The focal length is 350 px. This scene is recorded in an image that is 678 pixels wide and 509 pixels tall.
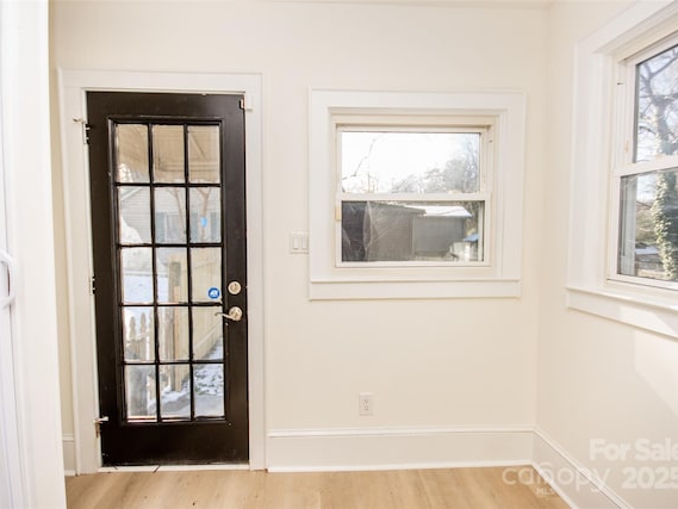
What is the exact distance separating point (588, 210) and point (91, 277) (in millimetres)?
2539

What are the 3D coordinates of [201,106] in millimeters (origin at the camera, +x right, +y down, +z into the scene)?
(-726, -782, 1844)

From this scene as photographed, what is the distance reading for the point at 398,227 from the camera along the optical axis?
2018 millimetres

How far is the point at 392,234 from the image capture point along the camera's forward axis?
2.02 metres

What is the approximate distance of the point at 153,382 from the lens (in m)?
1.94

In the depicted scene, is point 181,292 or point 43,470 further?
point 181,292

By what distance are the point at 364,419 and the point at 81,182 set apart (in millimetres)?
1992

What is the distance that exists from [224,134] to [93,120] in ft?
2.24

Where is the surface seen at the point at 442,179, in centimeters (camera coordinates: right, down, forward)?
(59, -43, 203)

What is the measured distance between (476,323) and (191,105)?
1954 mm

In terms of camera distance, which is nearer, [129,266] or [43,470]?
[43,470]

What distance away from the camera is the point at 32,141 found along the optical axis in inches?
36.3

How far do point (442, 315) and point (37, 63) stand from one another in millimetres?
1949

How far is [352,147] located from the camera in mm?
1994

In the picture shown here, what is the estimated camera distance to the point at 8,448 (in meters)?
0.86

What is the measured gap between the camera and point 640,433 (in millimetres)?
1420

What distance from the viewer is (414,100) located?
6.22ft

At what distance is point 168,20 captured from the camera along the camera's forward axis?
179 cm

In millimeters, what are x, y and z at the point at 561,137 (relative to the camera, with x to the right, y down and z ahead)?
(1134, -595, 1816)

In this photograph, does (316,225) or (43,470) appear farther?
(316,225)

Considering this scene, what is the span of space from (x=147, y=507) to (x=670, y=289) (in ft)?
8.13
